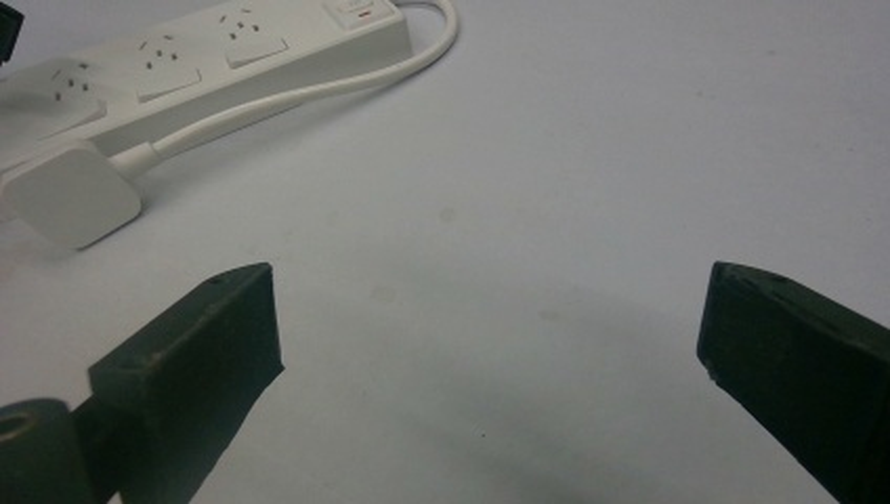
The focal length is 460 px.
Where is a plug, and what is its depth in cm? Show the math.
Position in the image: (70, 194)
Edges: (46, 156), (95, 239)
Span in the image = √((95 − 46)² + (239 − 156)²) = 96 px
True span ≈ 3.7 cm
Depth = focal length × true span / span in the image = 460 × 3.7 / 96 = 17.7 cm
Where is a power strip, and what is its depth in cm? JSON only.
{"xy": [106, 110], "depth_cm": 21.0}
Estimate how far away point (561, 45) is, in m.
0.251
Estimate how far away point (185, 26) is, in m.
0.249
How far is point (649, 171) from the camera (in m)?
0.187
